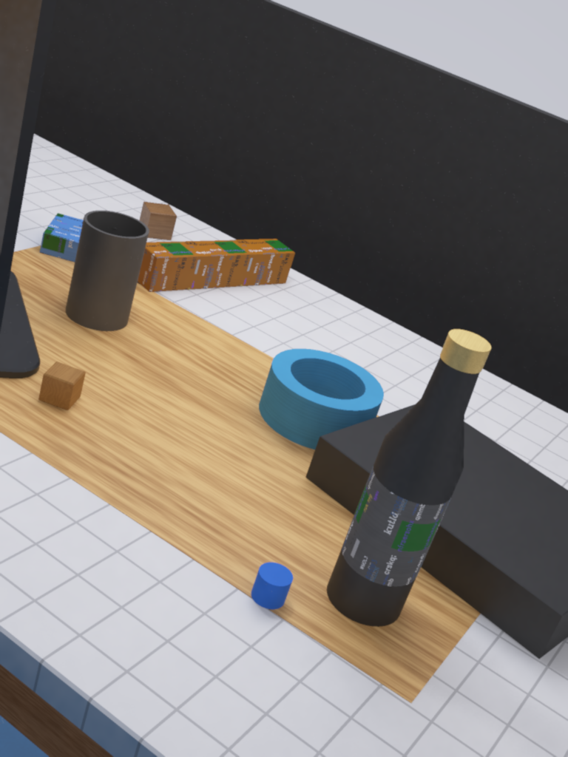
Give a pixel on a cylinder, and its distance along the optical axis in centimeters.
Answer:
(271, 585), 74.3 centimeters

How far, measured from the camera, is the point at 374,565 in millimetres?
743

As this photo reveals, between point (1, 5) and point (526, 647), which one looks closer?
point (1, 5)

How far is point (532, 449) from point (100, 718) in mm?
609

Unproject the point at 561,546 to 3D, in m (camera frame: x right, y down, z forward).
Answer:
(0.230, 0.139, 0.852)

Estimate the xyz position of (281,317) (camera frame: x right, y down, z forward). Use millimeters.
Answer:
(-3, -72, 1207)

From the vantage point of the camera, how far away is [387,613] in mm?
765

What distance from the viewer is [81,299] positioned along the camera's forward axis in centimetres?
103.9

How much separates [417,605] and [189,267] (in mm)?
530

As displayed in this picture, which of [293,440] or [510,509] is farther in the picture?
[293,440]

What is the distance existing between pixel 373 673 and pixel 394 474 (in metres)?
0.142

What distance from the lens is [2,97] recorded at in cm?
69.0

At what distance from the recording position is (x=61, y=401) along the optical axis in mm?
903

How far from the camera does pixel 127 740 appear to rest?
625 mm

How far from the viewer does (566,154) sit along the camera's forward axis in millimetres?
1270

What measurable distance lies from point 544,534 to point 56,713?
115.2 centimetres

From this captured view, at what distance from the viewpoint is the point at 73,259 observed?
1.177 m

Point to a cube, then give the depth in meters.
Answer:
[61, 386], 0.896 meters

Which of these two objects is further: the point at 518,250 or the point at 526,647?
the point at 518,250
